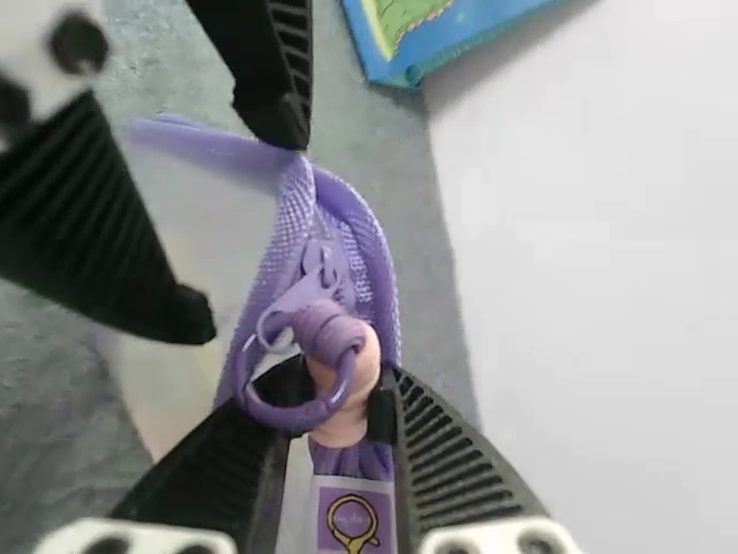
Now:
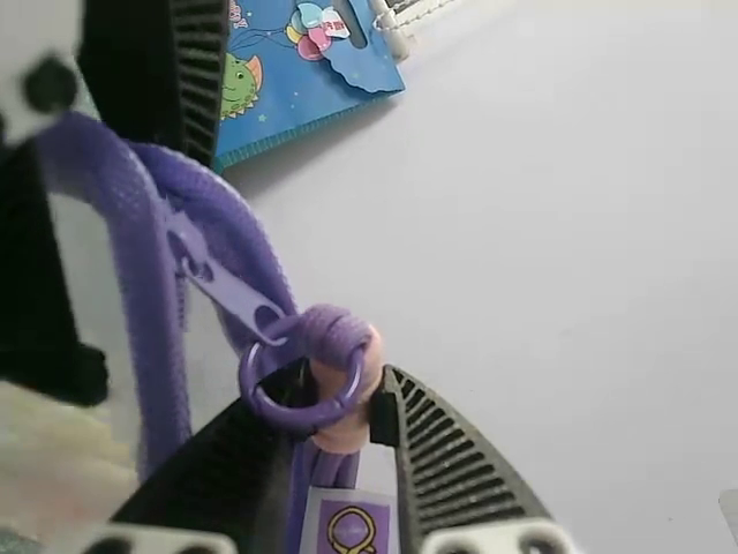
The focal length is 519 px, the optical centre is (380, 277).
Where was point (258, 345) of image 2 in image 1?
moved
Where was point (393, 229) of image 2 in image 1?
[582, 157]
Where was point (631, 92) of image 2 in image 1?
out of view
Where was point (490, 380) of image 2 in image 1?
[680, 334]
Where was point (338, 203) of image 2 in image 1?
[522, 128]
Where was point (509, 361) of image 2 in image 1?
[706, 316]
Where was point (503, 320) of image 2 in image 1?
[706, 268]
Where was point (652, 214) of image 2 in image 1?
out of view
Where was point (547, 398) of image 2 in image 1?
out of view
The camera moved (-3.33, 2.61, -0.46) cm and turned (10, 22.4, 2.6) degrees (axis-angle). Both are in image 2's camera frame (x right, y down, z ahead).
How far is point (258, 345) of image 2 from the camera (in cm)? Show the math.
Same point in image 1: it moved, so can't triangulate
Estimated depth ~ 11.7 cm
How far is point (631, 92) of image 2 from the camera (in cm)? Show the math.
Same point in image 1: out of view, so can't triangulate
Estimated depth ~ 53.3 cm
